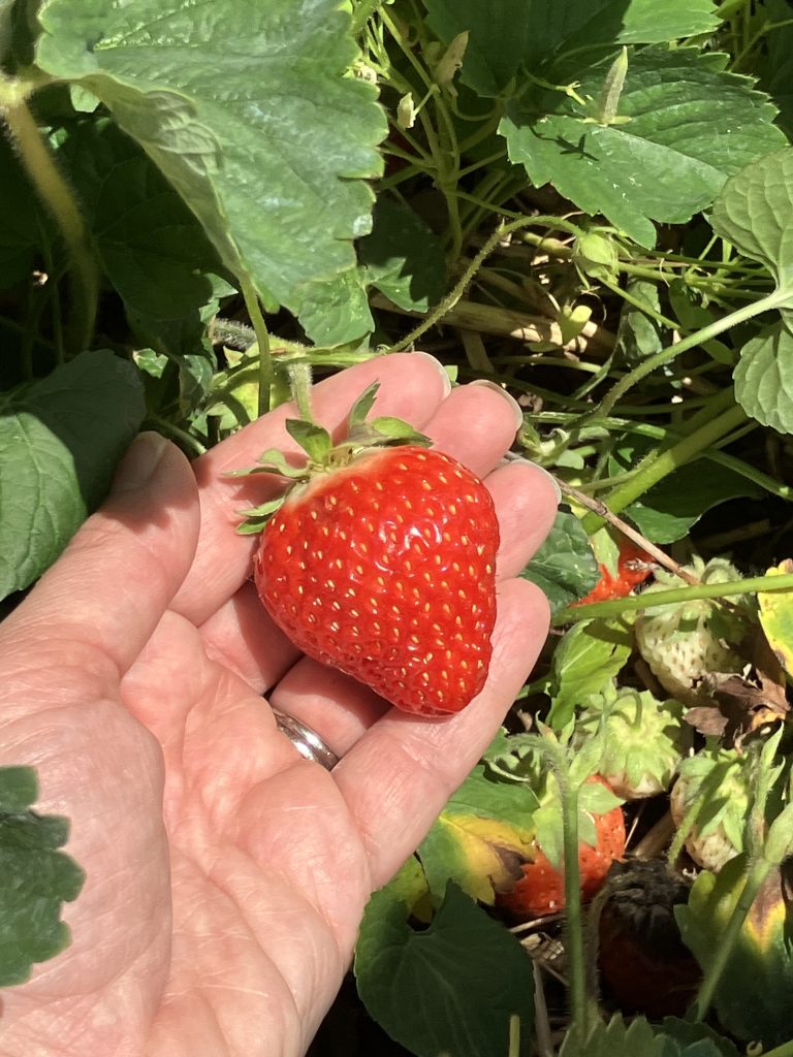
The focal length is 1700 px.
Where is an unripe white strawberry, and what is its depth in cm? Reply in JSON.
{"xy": [693, 633], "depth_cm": 38.0}
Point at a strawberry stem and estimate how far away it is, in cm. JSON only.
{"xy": [570, 889], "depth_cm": 34.0}
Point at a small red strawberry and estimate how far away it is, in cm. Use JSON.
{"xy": [383, 565], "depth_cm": 31.6}
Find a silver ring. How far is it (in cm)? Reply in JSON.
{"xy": [306, 740], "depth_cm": 35.2}
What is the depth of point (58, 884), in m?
0.282
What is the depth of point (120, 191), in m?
0.319
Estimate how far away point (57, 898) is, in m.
0.282
